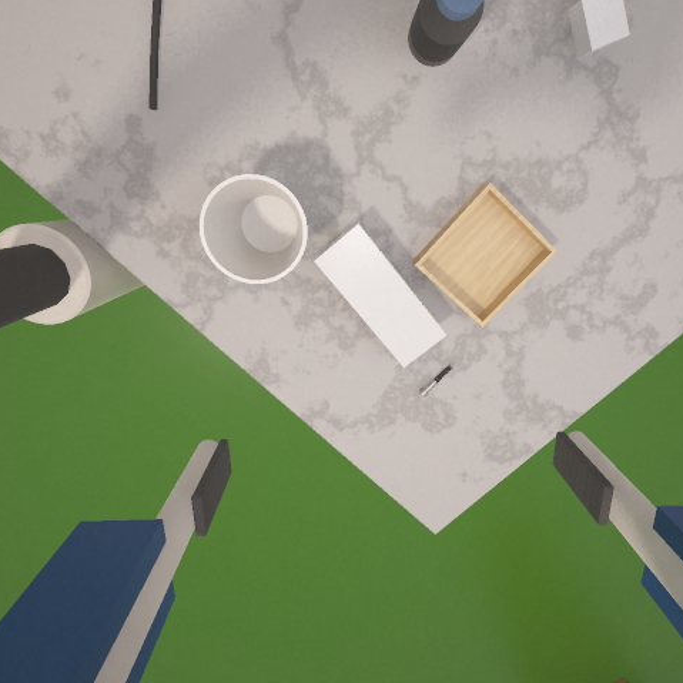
Relative to the gripper, how far over to the left or right is the bottle located at 442,27?
Answer:
52 mm to the right
Under 700 mm from my fingertips to the tray located at 484,254?
Answer:
yes
From the tips of the fingers, how far is it to the block located at 379,294?
Answer:
about 279 mm
For the bolt located at 435,381, what's the left/right correction for the gripper?
Answer:
74 mm to the right
To grab the cup located at 253,228, do I steer left or right?
Answer:
left
Would the hand remain short of the bottle located at 442,27 following a 400 mm forward move along its axis?
Answer:
no
Exercise: find the lateral displacement from the fingertips to the block located at 598,23.
Answer:
184 mm to the right
With 130 mm more along my pointing direction, would I still be short of the block located at 598,23?
Answer:
yes
